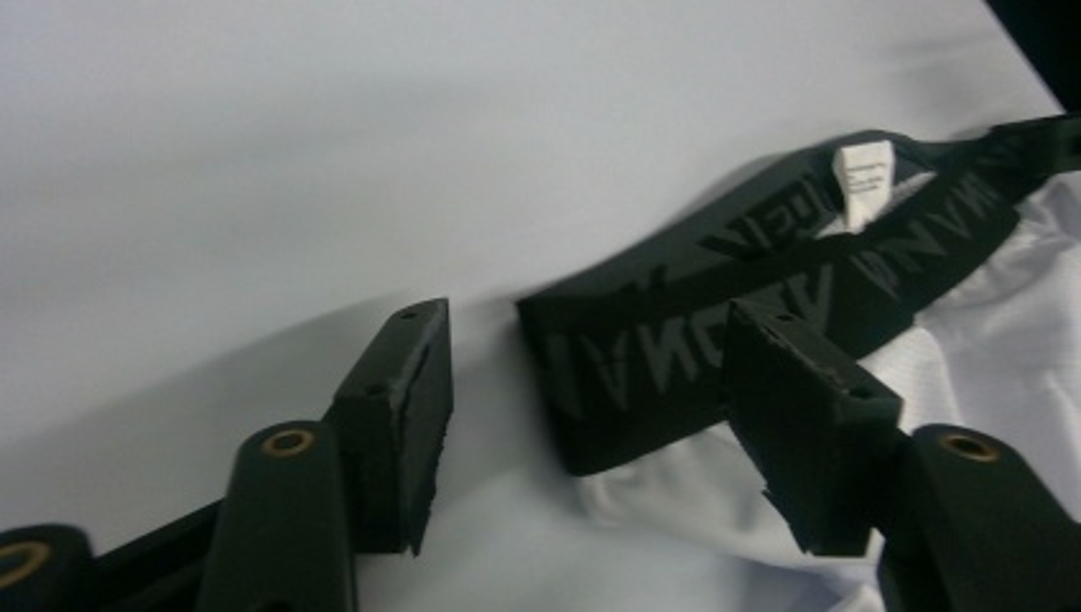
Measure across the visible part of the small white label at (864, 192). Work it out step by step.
True size ≈ 3.0 cm
Opposite edges: (864, 144), (864, 228)
Size in pixels = 228 − 144 = 84 px
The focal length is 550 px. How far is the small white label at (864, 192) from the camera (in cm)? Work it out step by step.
Depth = focal length × true size / size in pixels = 550 × 3.0 / 84 = 19.6 cm
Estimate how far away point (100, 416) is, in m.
0.088
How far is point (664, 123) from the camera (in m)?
0.179
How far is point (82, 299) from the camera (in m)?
0.093
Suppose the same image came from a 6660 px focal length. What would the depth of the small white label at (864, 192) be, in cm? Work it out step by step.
Depth = focal length × true size / size in pixels = 6660 × 3.0 / 84 = 237.9 cm
